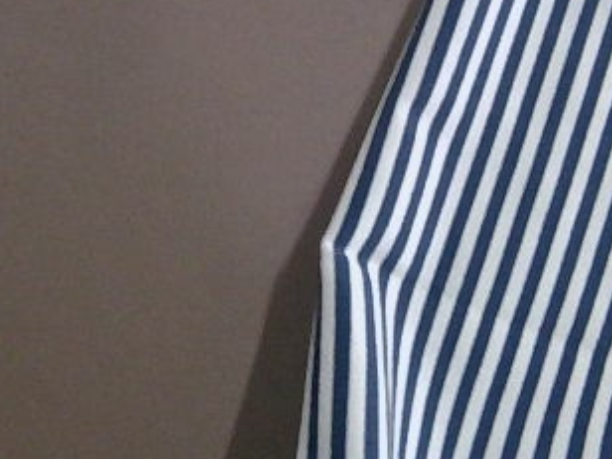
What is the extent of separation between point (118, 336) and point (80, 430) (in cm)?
2.1

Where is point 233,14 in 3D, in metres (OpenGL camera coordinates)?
(-0.016, 0.047, -0.202)

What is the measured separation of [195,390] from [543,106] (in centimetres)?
9.8

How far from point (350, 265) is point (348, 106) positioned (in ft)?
0.12

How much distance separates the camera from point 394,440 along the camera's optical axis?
0.19 metres

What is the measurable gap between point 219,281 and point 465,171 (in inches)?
2.32

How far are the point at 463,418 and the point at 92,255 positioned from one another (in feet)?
0.28

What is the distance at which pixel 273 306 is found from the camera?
0.20m

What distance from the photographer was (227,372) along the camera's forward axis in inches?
7.75

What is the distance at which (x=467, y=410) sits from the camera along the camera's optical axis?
0.653 ft

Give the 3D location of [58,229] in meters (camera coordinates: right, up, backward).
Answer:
(-0.053, 0.000, -0.197)

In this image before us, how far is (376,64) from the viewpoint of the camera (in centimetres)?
20.3

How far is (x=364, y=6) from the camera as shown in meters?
0.20

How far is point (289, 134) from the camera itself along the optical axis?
7.92 inches

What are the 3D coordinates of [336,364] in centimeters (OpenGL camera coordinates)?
(0.6, -2.8, -19.0)

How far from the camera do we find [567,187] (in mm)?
204

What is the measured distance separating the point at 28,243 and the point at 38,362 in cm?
2.5

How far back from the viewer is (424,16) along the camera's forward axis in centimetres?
20.4
